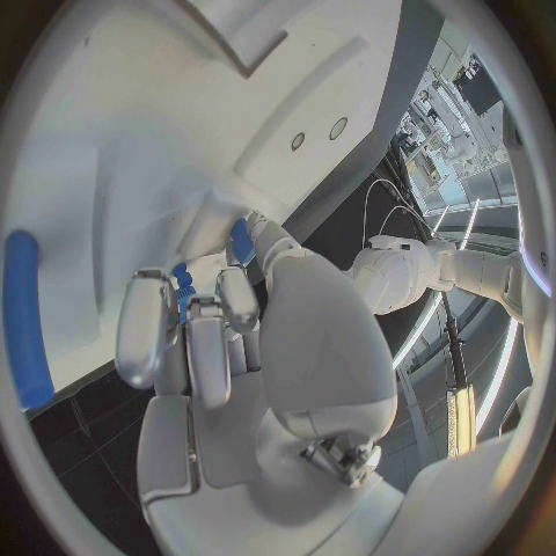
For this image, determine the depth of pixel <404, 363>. 1974 millimeters
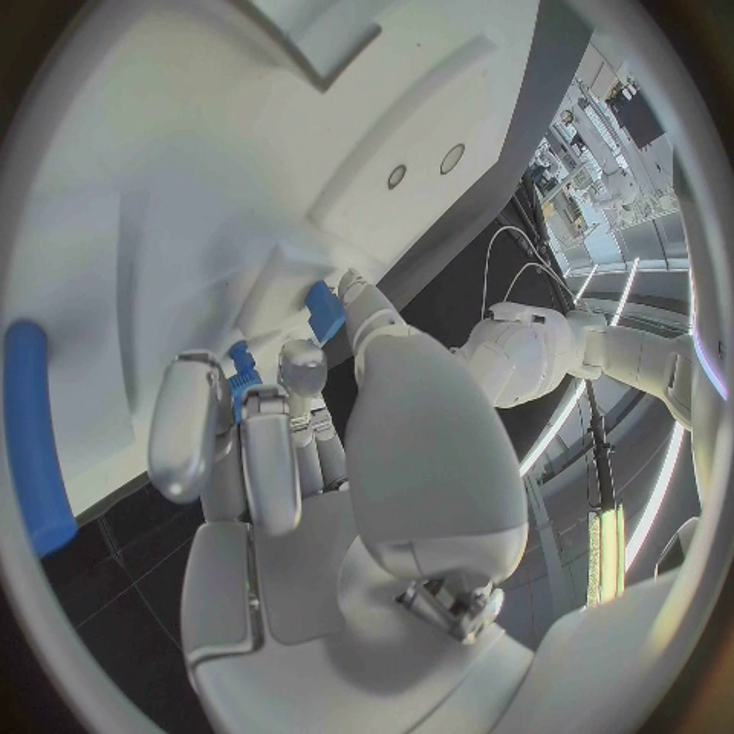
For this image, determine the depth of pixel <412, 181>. 101 millimeters
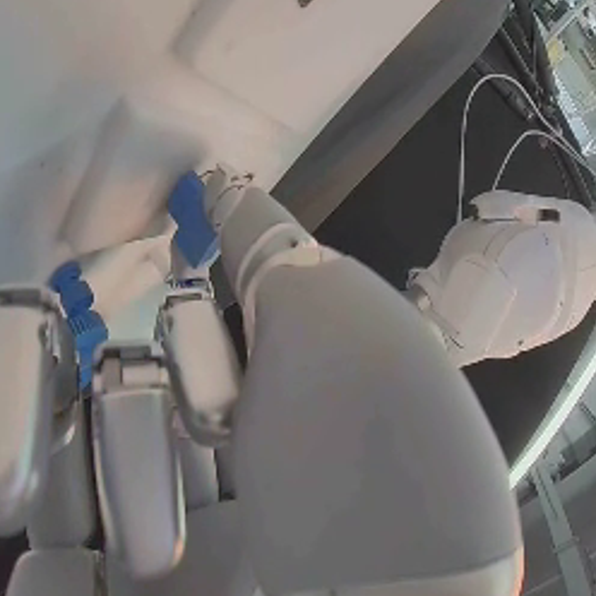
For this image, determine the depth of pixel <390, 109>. 334 millimeters
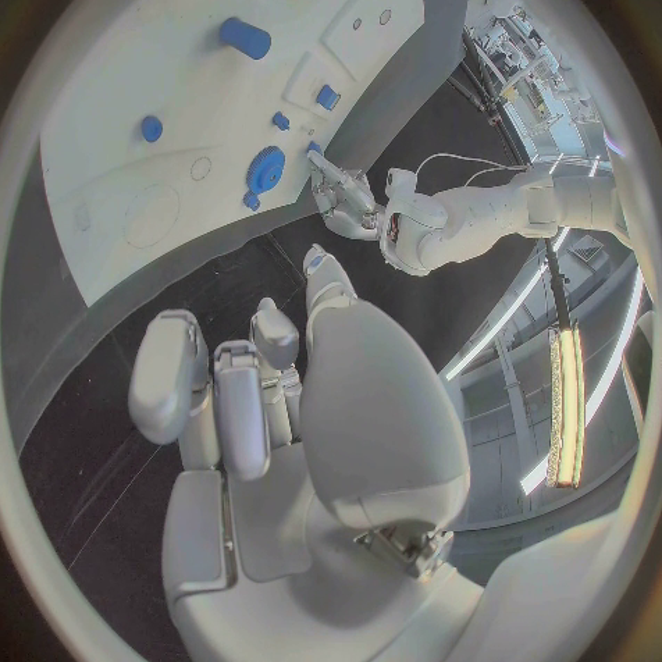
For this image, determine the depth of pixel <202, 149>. 121 millimeters
